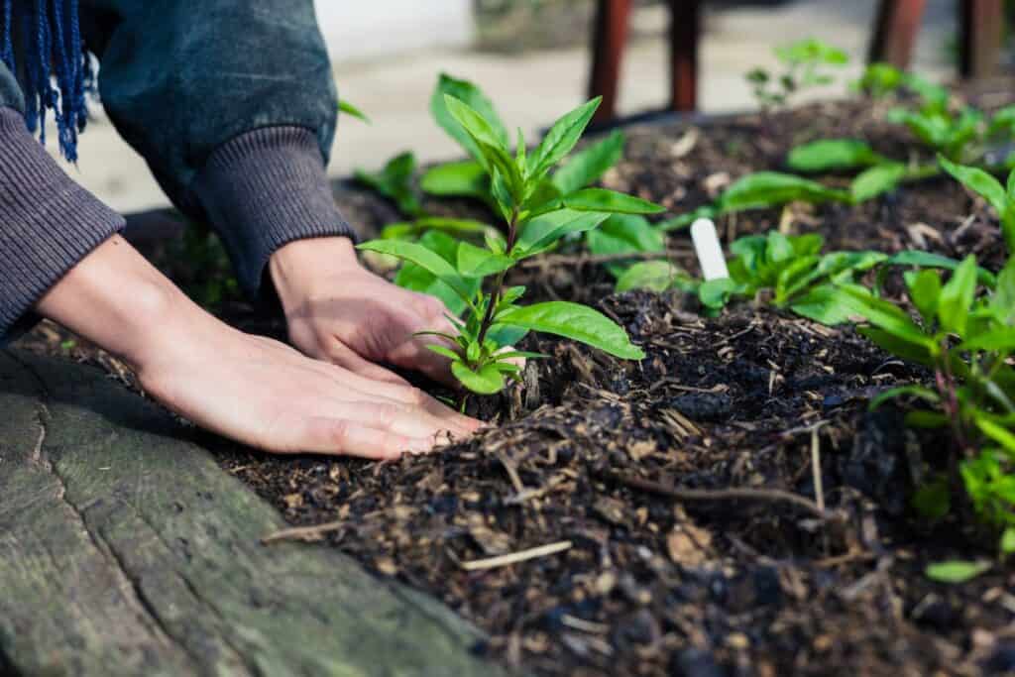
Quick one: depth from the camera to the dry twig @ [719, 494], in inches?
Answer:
approx. 26.2 in
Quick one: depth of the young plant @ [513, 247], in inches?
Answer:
approx. 29.0 in
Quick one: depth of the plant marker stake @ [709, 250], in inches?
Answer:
approx. 34.5 in
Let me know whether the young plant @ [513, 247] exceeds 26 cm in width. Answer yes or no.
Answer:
no
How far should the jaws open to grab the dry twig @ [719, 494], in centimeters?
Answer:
approx. 0.4 cm
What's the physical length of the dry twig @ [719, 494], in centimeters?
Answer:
approx. 9.2 cm
